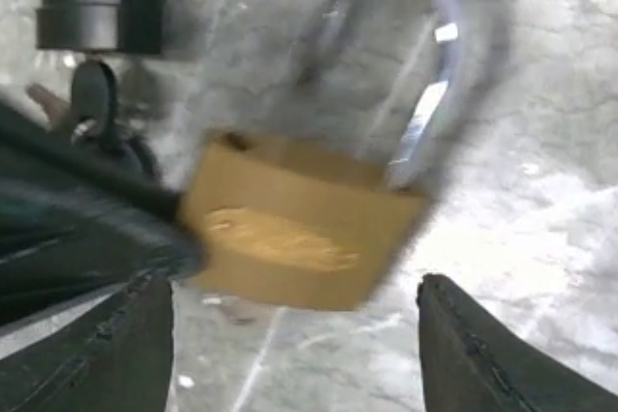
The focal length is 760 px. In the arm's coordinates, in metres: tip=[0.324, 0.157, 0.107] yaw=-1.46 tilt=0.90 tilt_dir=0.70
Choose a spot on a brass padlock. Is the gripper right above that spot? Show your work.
Brass padlock: pixel (300, 223)
Going straight down, the gripper lands at: (491, 213)
Error right in the picture ≈ -0.039 m
Error up in the picture ≈ -0.001 m
Picture right, in the arm's axes = (cos(yaw), sin(yaw)) = (cos(-1.46), sin(-1.46)) = (0.111, -0.994)
Picture up, in the arm's axes = (-sin(yaw), cos(yaw)) = (0.994, 0.111)
Move = error right × picture right + error up × picture up = -0.039 × (0.111, -0.994) + (-0.001) × (0.994, 0.111) = (-0.005, 0.039) m
New position = tip + move = (0.324, 0.157) + (-0.005, 0.039) = (0.319, 0.196) m
Distance to move = √((-0.005)² + 0.039²) = 0.039 m
Lined up (within 0.02 m)? 0.039 ≥ 0.02, so no
